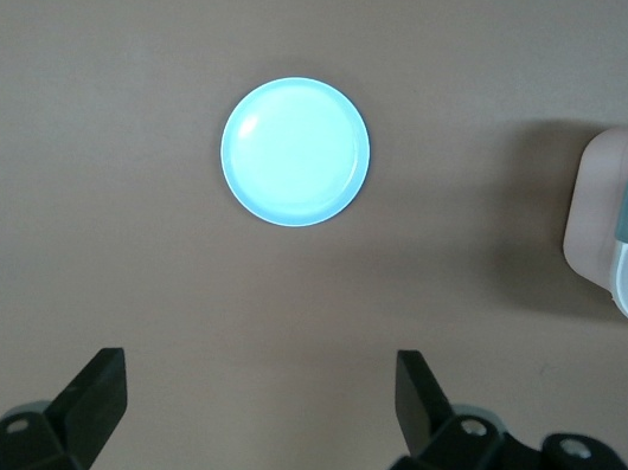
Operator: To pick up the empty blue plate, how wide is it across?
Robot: Around 7.4 inches
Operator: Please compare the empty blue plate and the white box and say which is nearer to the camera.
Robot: The white box
